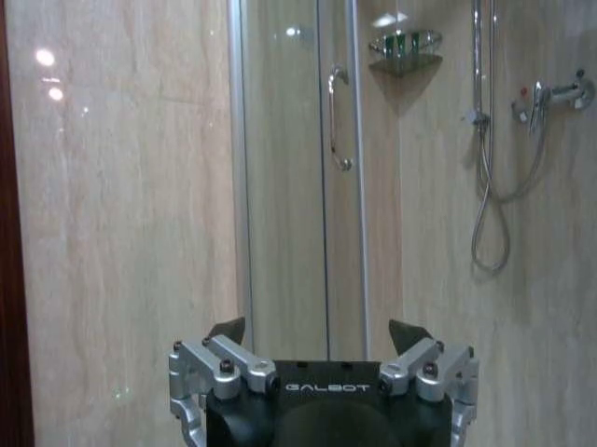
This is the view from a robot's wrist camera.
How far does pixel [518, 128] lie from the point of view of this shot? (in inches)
41.3 inches
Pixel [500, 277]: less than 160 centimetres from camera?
Yes
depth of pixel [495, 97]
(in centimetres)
109.8 centimetres
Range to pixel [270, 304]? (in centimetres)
88.9 centimetres
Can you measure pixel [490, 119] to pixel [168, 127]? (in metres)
1.091 metres
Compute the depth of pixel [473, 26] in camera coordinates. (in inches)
44.7 inches
